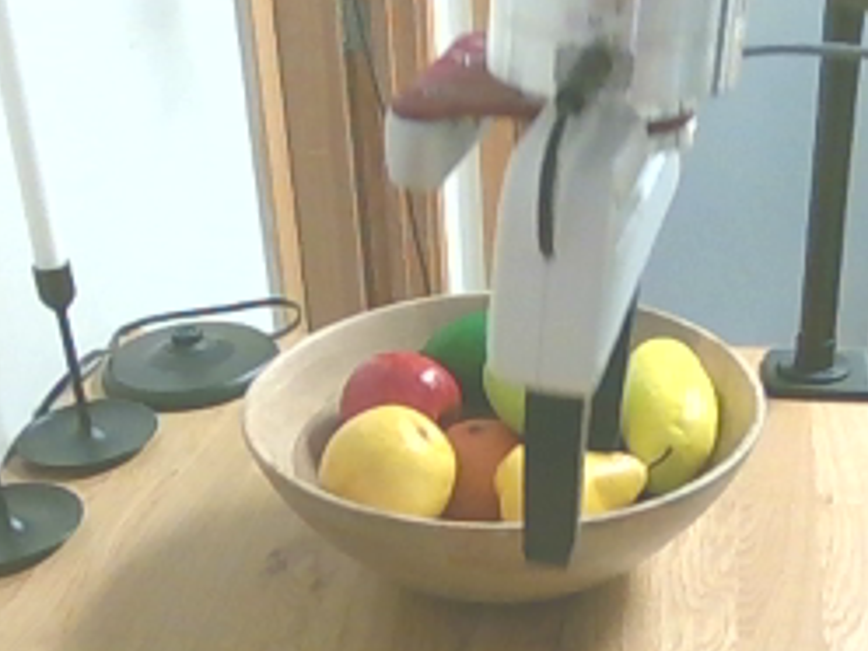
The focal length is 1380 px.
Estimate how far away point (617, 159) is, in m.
0.413
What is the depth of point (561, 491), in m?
0.506
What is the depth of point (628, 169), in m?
0.428
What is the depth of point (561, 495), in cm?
50.7
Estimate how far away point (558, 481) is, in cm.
50.3
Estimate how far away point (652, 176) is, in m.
0.498
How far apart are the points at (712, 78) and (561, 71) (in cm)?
5.0
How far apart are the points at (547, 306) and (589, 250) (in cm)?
2.2
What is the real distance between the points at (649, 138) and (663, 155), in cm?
6.1
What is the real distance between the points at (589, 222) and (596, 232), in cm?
0.4
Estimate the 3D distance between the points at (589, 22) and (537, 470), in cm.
15.8
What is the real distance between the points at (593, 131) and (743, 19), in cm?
7.2
